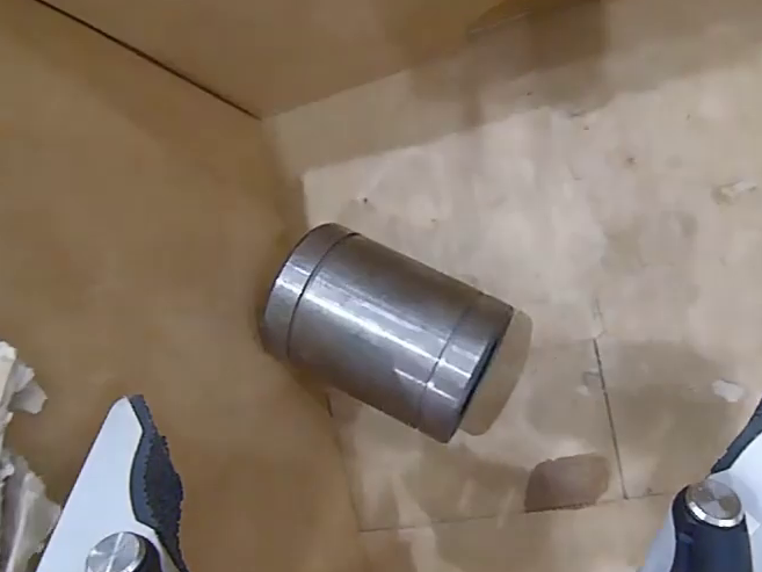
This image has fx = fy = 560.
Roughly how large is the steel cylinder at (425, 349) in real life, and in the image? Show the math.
Actual span: about 9.3 cm
Edges: (275, 278), (512, 391)
Span in pixels = sqrt((512 - 275)^2 + (391 - 278)^2) = 263 px
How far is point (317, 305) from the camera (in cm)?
17.6
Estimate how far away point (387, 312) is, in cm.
17.2
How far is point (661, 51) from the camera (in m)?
0.185
